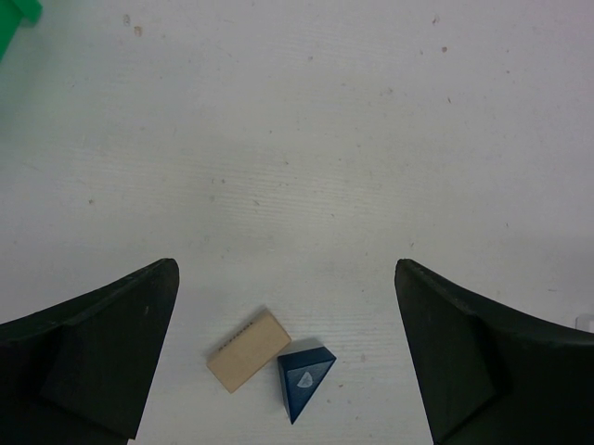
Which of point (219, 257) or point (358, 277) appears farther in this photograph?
point (358, 277)

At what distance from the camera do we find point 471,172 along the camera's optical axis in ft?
1.10

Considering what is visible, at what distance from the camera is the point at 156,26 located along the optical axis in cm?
27.2

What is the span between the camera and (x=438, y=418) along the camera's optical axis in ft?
0.35

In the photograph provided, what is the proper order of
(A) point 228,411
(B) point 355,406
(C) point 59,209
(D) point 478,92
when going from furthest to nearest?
(D) point 478,92 → (B) point 355,406 → (A) point 228,411 → (C) point 59,209

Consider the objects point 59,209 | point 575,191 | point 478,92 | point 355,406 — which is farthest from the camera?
point 575,191

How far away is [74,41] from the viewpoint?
25.8 cm

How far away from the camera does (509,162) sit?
345 mm

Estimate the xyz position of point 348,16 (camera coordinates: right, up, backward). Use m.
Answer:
(0.039, 0.180, -0.309)

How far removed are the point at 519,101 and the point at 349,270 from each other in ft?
0.78

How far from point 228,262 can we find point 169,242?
0.05m

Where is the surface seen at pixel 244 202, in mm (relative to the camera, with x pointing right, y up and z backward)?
(-46, 18, -285)

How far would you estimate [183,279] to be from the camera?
0.894 ft

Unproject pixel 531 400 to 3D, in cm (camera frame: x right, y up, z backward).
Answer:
(4.1, -3.1, -6.4)

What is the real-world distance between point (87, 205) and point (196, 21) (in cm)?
16.2

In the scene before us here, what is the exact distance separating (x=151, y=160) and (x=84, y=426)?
0.705ft

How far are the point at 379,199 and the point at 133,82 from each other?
0.21m

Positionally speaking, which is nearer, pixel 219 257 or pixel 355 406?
pixel 219 257

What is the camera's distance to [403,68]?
0.32 m

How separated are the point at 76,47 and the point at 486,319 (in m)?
0.31

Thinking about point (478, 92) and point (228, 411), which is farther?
point (478, 92)

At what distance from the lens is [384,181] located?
31.3 cm

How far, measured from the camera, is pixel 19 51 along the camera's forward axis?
0.821ft
